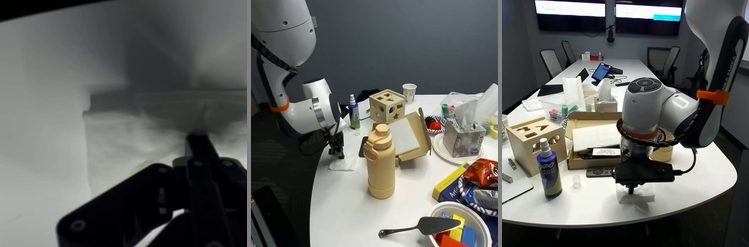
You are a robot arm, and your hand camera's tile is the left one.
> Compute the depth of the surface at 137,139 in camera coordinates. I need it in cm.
16.8 cm
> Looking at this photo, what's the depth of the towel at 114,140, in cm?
17.0 cm
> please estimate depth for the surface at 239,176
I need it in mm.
110 mm
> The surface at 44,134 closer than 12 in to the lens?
yes
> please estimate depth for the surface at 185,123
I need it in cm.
15.9 cm
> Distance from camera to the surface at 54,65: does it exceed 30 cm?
no
